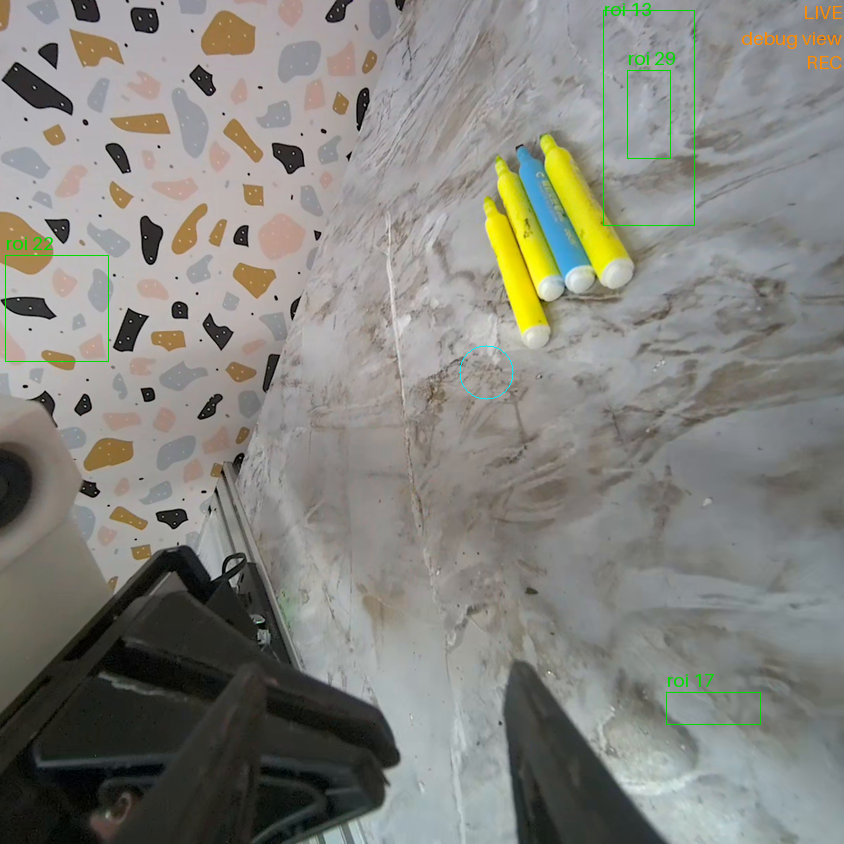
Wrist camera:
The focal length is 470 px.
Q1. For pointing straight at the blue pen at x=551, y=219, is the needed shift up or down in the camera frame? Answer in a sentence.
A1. Aiming the end effector at the blue pen at x=551, y=219 requires, in the camera image, a move up.

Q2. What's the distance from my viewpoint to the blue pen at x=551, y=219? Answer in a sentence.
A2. Relative to the camera, the blue pen at x=551, y=219 sits at a depth of 266 millimeters.

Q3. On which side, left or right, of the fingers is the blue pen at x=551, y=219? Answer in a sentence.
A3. Horizontally, the blue pen at x=551, y=219 is offset from the gripper to the right.

